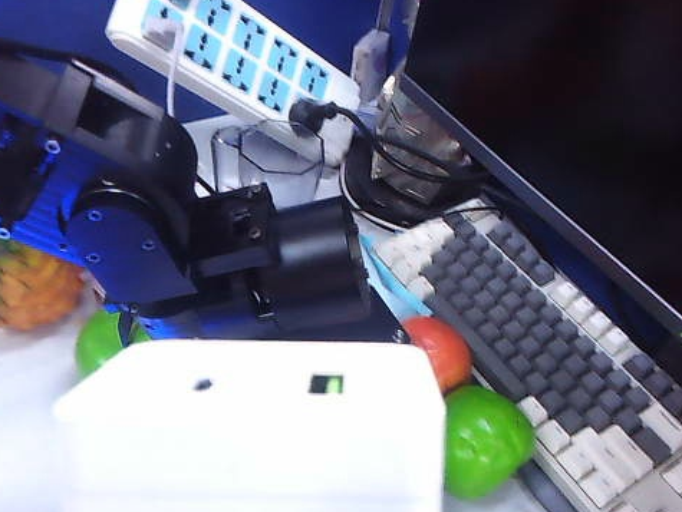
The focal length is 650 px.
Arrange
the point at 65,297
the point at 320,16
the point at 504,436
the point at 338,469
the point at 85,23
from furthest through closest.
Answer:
the point at 320,16 → the point at 85,23 → the point at 65,297 → the point at 504,436 → the point at 338,469

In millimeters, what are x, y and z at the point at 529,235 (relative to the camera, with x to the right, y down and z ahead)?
(181, -19, 634)

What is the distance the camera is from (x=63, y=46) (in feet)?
2.035

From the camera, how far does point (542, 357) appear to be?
1.749 feet

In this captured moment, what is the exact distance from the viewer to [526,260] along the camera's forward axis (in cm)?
59.4

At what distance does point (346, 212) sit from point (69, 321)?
1.146 ft

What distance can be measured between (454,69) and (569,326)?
0.766ft

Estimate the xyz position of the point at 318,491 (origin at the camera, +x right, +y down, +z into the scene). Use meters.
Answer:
(-0.003, 0.028, 0.076)

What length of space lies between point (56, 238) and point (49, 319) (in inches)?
12.03

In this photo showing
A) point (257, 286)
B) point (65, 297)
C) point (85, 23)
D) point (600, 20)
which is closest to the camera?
point (257, 286)

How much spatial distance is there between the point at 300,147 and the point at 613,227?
349mm

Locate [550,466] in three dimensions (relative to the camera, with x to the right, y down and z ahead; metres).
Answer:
(0.156, 0.157, 0.485)

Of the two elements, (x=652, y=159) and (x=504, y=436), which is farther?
(x=504, y=436)

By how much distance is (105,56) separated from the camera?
648 millimetres

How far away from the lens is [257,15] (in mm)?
654

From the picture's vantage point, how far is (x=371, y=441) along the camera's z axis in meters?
0.075

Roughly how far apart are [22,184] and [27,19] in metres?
0.426

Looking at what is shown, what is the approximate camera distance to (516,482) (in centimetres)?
50.3

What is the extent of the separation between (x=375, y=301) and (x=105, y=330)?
0.696 ft

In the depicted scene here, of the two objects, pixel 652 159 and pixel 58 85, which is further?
pixel 652 159

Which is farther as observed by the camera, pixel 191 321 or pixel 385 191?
pixel 385 191

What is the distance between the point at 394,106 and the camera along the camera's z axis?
25.20 inches

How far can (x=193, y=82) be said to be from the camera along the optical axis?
61.2 centimetres
